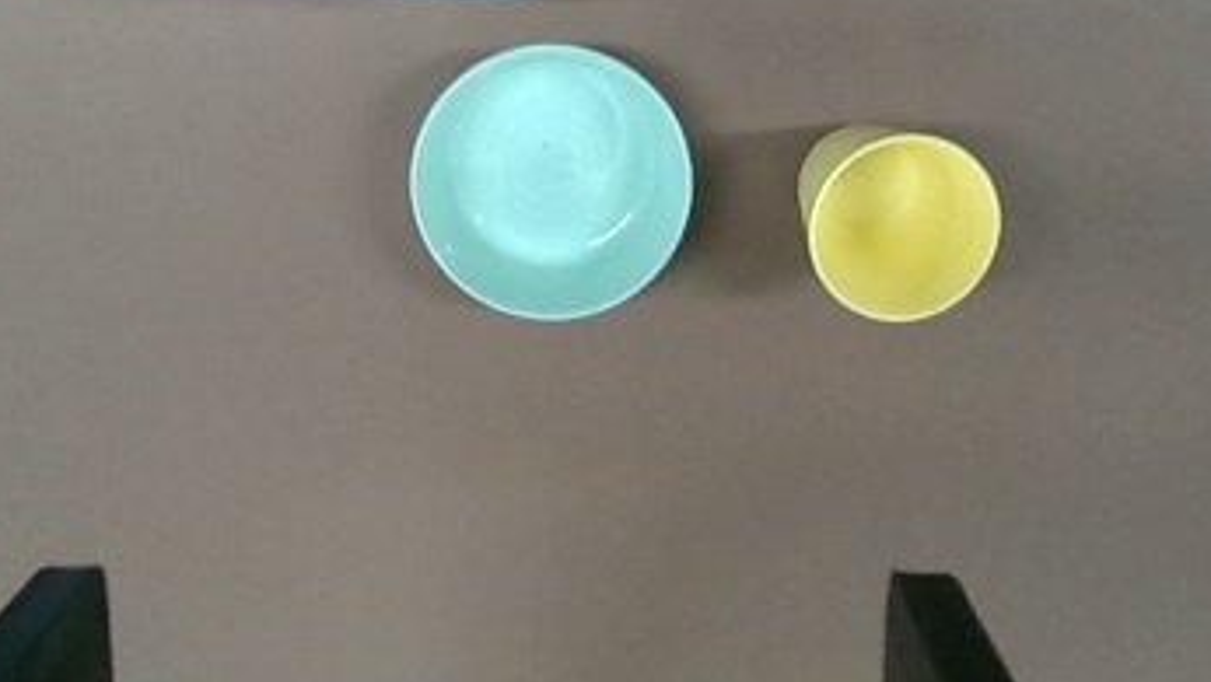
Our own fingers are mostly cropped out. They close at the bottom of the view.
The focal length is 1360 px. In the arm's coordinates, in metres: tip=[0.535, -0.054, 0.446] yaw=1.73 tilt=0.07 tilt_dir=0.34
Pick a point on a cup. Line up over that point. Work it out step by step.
Cup: at (901, 208)
Spot straight below the gripper: (545, 122)
Gap right in the image: about 0.151 m
Gap up in the image: about -0.033 m
Image right, in the arm's axes = (cos(yaw), sin(yaw)) = (cos(1.73), sin(1.73)) = (-0.159, 0.987)
Image up, in the arm's axes = (-sin(yaw), cos(yaw)) = (-0.987, -0.159)
Move = gap right * image right + gap up * image up = 0.151 * (-0.159, 0.987) + (-0.033) * (-0.987, -0.159) = (0.009, 0.154) m
Goal = tip + move = (0.535, -0.054) + (0.009, 0.154) = (0.544, 0.100) m
Distance to move = sqrt(0.009^2 + 0.154^2) = 0.154 m
Lined up before the move (within 0.02 m)? 0.154 >= 0.02, so no
